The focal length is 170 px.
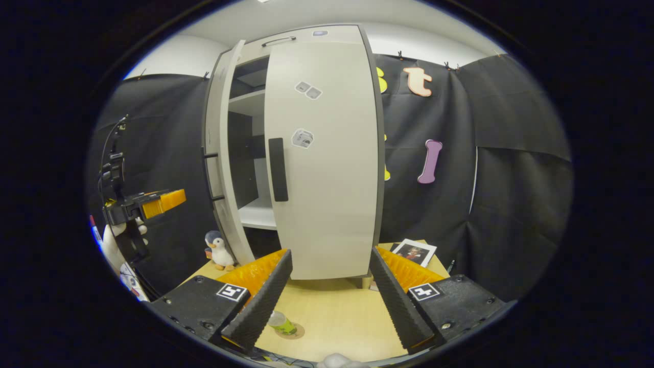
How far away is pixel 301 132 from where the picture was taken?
12.79 inches

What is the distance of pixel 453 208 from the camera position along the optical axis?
32.46 inches

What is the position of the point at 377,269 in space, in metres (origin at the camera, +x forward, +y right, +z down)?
(0.114, 0.041, 0.076)

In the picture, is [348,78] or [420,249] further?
[420,249]

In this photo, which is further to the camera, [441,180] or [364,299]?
[441,180]

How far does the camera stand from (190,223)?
0.834 m

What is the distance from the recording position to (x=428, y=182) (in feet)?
2.730

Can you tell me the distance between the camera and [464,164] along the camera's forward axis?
73.6 cm

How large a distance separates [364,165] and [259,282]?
1.062 feet

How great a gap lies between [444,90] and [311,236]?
3.819 feet

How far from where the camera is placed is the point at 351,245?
16.08 inches

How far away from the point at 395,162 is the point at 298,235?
70.0 cm

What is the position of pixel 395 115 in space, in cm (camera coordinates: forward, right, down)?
(77.8, 38.0, -46.3)

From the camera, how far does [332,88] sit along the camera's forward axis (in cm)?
29.9

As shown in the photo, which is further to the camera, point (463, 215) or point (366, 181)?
point (463, 215)

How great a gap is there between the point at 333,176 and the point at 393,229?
79.5cm

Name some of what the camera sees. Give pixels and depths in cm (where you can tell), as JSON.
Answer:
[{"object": "wooden table", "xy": [331, 311], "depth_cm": 43.9}, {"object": "picture card", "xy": [414, 251], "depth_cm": 57.6}, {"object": "brown coaster", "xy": [298, 334]}, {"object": "penguin toy", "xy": [220, 250], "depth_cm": 59.4}]

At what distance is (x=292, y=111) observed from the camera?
0.309m
